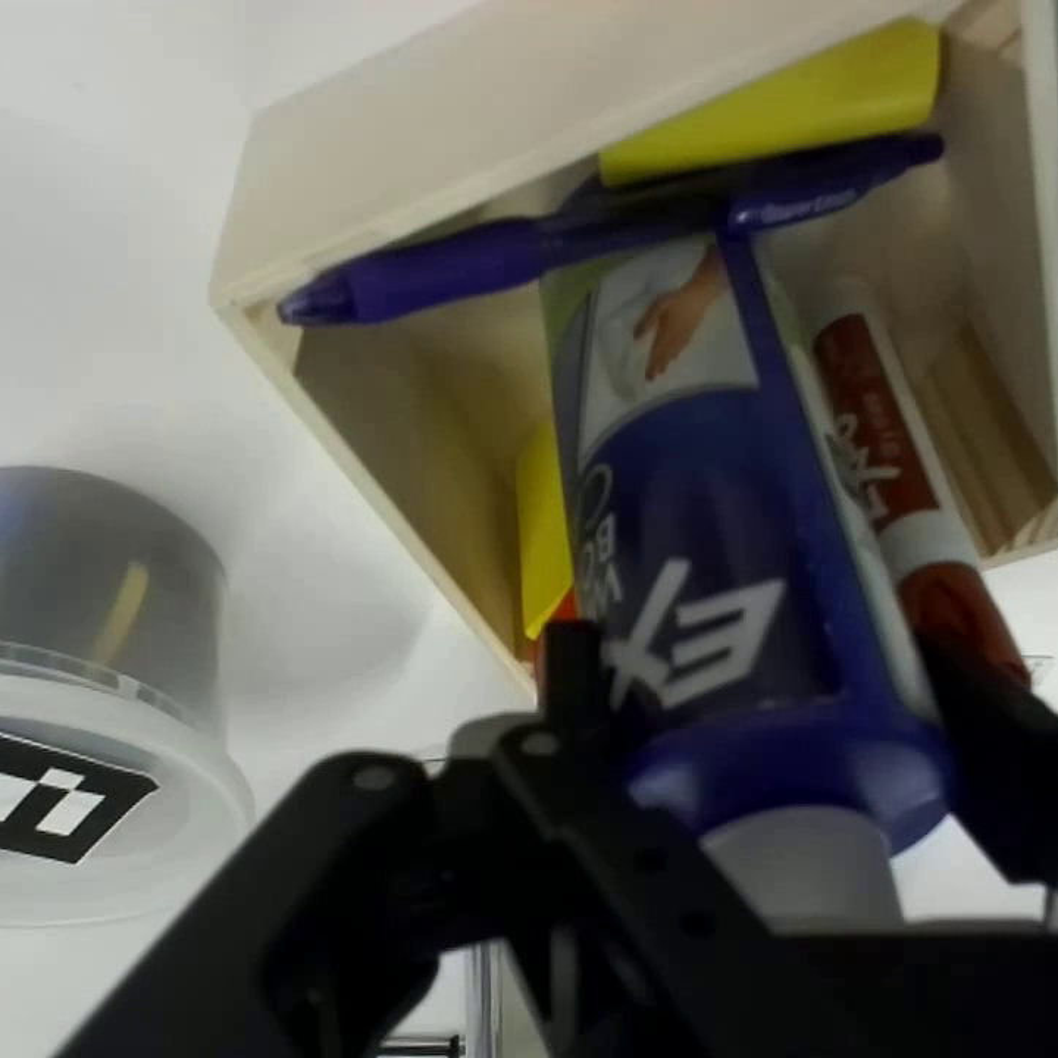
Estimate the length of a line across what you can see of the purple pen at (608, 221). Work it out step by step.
True span ≈ 12.6 cm
Endpoints: (284, 300), (944, 141)
Span in pixels = √((944 - 284)² + (300 - 141)²) = 679 px
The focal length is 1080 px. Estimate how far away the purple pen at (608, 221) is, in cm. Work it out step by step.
Distance from the camera = focal length · true span / span in pixels = 1080 · 12.6 / 679 = 20.0 cm
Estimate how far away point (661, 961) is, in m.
0.083
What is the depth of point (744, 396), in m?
0.173
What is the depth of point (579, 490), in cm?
18.3
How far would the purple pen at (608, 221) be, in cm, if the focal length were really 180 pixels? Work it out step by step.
Distance from the camera = focal length · true span / span in pixels = 180 · 12.6 / 679 = 3.3 cm
